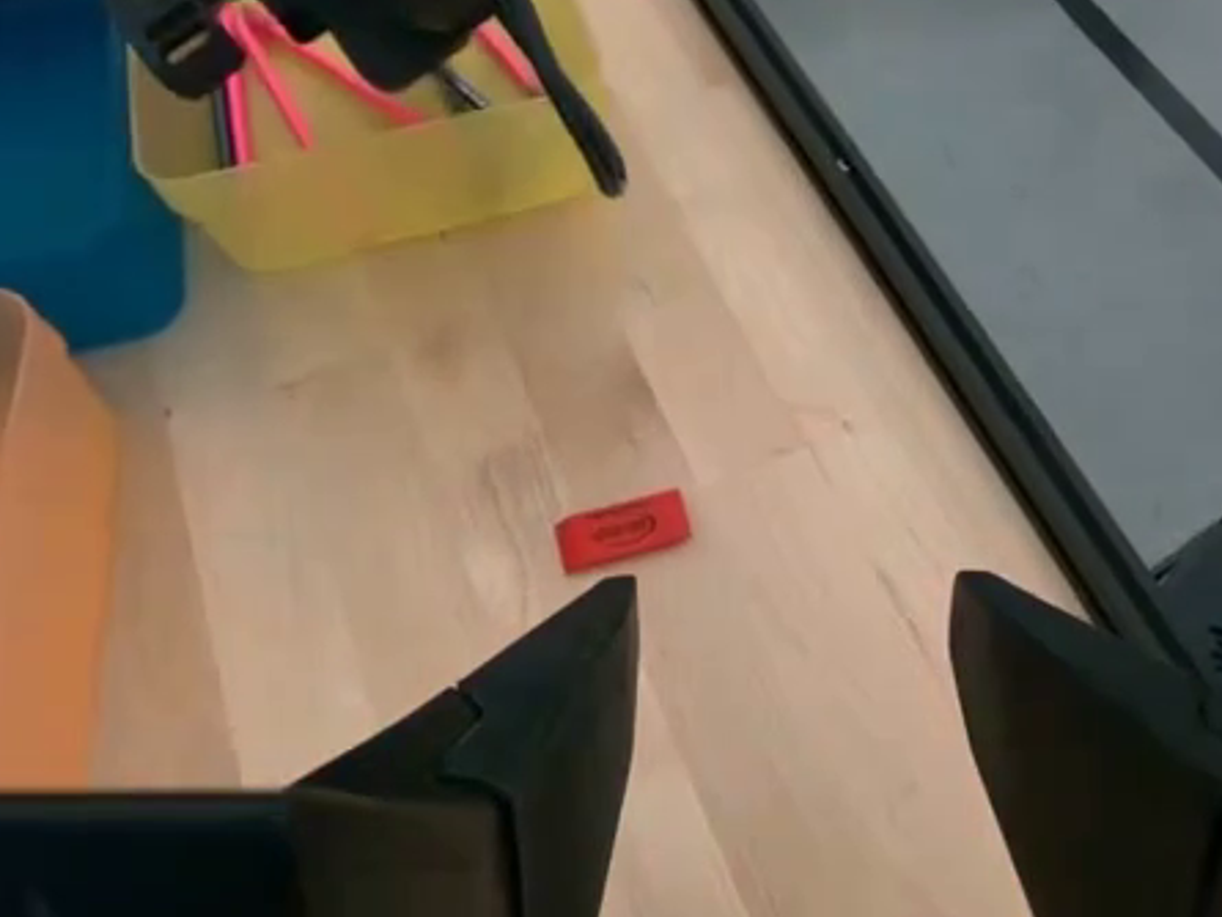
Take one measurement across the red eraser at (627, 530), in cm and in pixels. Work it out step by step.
Real size: about 5.1 cm
Edge pixels: (557, 549), (687, 515)
Size in pixels = sqrt((687 - 557)^2 + (549 - 515)^2) = 134 px
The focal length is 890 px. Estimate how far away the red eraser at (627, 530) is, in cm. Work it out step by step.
Distance = focal length * real size / size in pixels = 890 * 5.1 / 134 = 33.9 cm
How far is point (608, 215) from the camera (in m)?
0.414
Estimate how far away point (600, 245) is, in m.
0.406
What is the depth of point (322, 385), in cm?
37.1
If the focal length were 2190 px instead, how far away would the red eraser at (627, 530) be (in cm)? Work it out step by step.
Distance = focal length * real size / size in pixels = 2190 * 5.1 / 134 = 83.4 cm
